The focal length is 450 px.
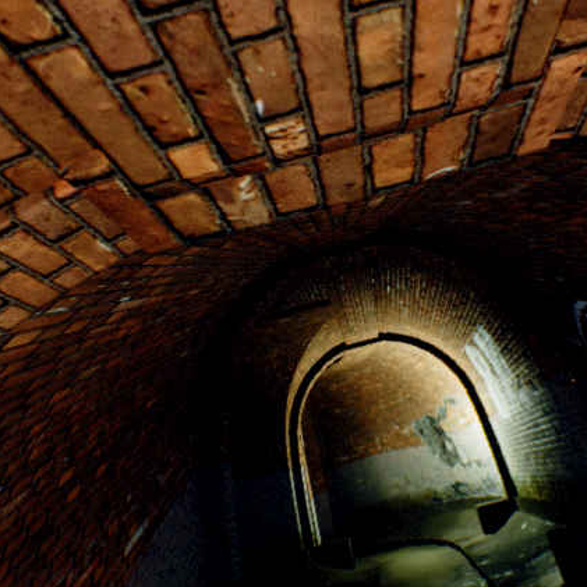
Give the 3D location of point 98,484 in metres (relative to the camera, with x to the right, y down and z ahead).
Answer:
(-1.40, 1.38, 3.44)

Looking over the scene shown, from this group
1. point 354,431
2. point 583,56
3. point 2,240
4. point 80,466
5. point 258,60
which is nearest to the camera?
point 258,60

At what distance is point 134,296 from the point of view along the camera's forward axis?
2395 mm

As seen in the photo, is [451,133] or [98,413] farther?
[98,413]

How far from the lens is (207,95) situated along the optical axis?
0.72 meters

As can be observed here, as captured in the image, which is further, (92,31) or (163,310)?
(163,310)

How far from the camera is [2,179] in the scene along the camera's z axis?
91 centimetres

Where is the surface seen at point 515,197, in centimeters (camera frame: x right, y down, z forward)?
(139, -60, 265)

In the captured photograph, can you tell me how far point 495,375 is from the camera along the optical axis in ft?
26.4

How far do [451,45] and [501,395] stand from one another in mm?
8617

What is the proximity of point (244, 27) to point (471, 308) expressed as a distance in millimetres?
7364

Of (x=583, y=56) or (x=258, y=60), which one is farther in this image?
(x=583, y=56)

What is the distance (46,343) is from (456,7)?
6.39 ft

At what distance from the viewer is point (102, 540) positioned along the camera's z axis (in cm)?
345

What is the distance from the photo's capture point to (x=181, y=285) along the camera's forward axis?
9.84 ft

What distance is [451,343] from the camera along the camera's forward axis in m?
9.50

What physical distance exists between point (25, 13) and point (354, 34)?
1.43 ft

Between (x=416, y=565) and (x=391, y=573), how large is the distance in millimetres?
552

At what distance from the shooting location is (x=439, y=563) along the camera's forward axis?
8.32 metres

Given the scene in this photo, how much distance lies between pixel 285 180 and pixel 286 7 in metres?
0.44

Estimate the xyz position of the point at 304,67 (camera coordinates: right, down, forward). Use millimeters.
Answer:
(21, -363, 703)

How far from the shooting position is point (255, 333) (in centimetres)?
902

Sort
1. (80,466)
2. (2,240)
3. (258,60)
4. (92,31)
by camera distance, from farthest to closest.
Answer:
(80,466)
(2,240)
(258,60)
(92,31)
